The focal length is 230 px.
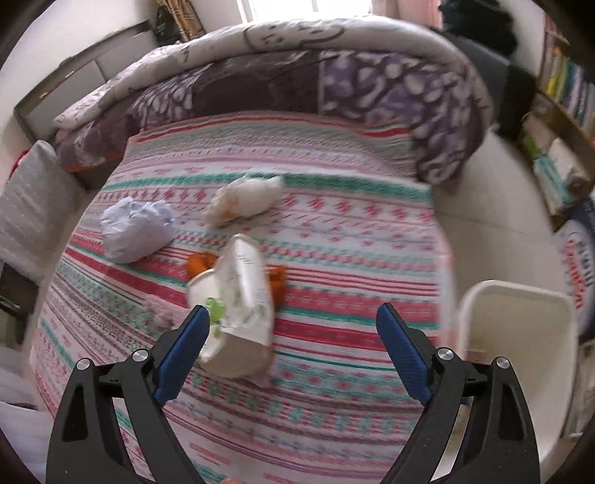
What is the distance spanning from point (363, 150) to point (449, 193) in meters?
0.223

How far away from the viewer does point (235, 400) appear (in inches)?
6.07

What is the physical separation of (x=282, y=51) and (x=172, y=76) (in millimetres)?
341

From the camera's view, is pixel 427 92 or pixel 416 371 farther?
pixel 427 92

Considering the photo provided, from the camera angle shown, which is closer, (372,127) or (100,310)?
(100,310)

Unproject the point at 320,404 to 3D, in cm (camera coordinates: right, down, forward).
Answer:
(2.1, 12.0, 14.4)

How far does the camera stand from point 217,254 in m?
0.226

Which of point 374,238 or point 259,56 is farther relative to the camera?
point 259,56

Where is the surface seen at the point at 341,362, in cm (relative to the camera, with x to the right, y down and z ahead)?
(3.8, 8.9, 15.8)

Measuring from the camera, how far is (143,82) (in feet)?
1.501

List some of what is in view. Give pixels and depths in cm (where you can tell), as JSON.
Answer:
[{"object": "purple quilt", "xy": [390, 93], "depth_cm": 27.9}, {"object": "white bin", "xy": [520, 335]}, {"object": "striped bed cover", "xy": [334, 260], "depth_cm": 20.3}]

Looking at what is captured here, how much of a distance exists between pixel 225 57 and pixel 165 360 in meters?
0.571

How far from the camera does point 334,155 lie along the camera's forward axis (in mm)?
275

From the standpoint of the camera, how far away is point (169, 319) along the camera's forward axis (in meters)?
0.185

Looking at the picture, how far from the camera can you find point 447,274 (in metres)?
0.177

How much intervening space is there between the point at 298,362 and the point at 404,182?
210 millimetres

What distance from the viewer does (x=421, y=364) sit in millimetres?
66

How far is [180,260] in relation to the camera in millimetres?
230
